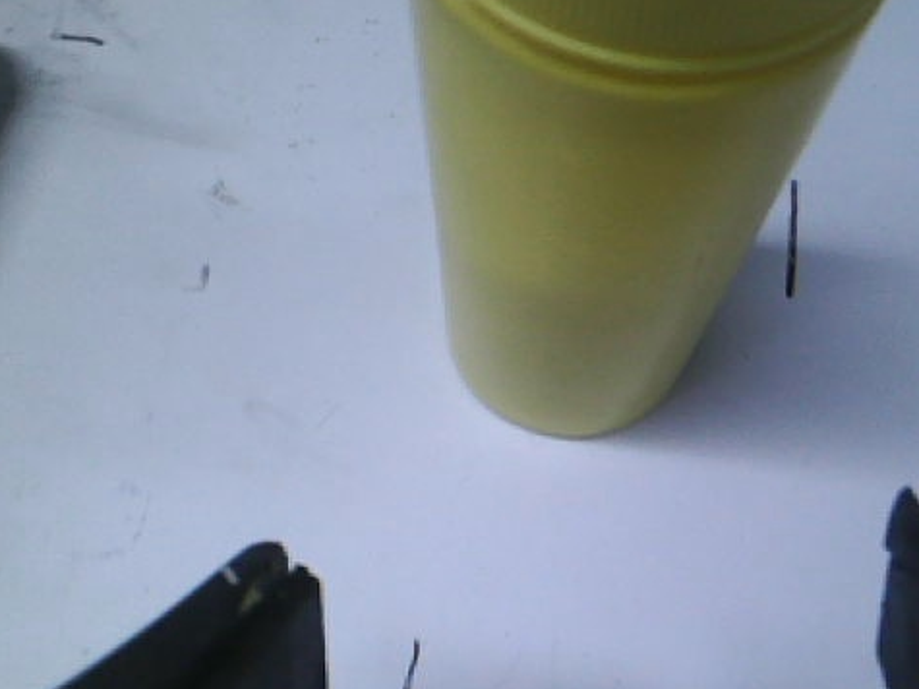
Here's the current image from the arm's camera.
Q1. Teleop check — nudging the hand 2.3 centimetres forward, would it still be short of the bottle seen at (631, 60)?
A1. no

